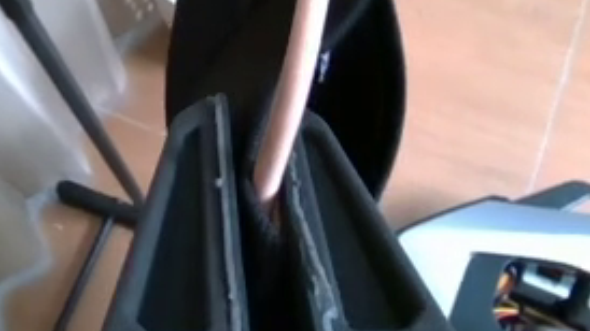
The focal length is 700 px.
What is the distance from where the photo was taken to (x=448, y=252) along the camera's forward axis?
1040mm

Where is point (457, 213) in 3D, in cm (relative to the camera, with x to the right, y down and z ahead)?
(22.9, 7.0, 104.9)

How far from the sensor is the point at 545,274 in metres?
1.11

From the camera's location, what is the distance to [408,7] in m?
1.51

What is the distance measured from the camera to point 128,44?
1403mm

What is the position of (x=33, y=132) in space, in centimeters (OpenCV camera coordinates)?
(-42.3, -5.4, 107.4)

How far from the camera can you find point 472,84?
1.44 m

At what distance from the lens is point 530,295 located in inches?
44.16

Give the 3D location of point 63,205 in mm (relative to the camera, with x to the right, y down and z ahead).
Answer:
(-453, 78, 1309)

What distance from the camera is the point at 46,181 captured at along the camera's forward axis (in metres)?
1.24

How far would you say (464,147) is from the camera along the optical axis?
4.563ft

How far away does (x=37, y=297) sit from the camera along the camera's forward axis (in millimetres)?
1250
